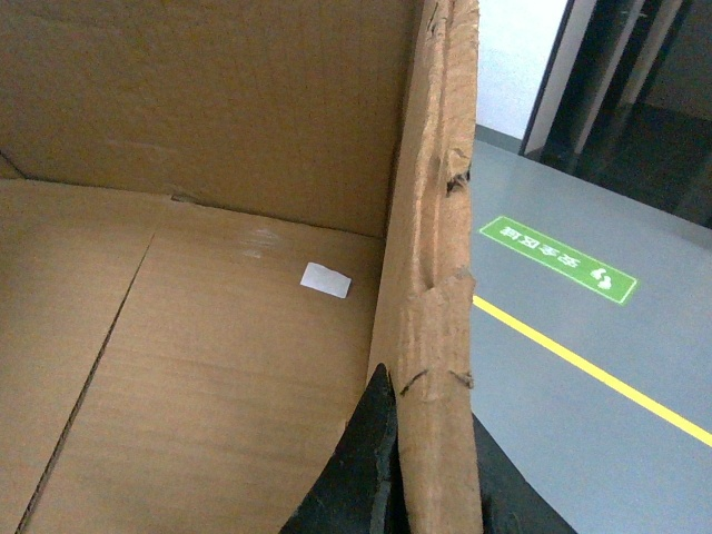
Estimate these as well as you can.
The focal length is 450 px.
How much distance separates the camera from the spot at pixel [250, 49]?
The camera is 194 mm from the spot at pixel [250, 49].
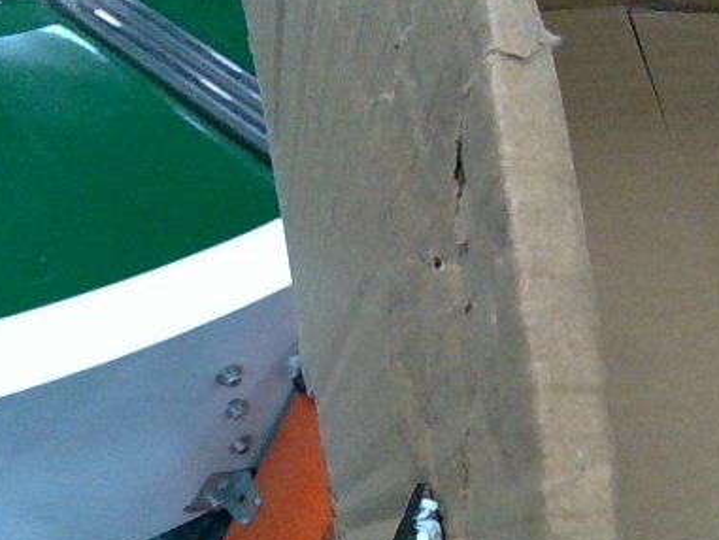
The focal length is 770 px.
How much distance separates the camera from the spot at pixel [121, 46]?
The camera is 761 mm from the spot at pixel [121, 46].
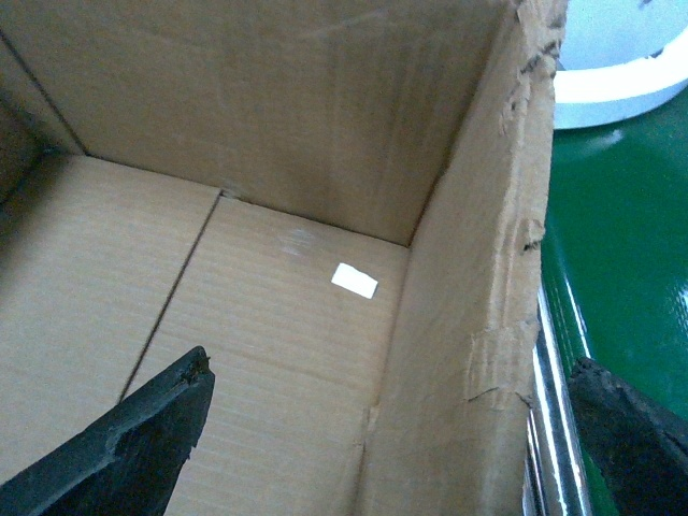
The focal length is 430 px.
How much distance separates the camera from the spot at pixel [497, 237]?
The camera is 111 mm from the spot at pixel [497, 237].
